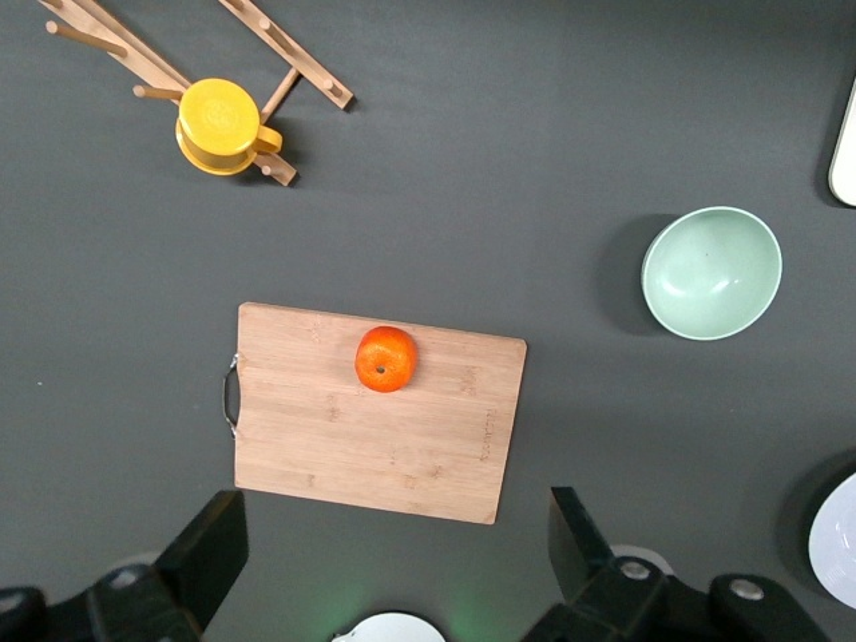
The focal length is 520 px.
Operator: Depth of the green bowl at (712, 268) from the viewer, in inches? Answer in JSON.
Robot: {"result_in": 21.9}
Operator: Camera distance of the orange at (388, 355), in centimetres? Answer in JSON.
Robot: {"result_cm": 53.5}
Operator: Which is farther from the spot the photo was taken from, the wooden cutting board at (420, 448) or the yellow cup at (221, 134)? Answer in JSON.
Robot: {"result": "wooden cutting board"}
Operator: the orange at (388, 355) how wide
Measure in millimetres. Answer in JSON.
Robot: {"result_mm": 63}
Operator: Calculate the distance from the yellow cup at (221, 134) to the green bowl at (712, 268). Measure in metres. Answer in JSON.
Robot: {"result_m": 0.511}
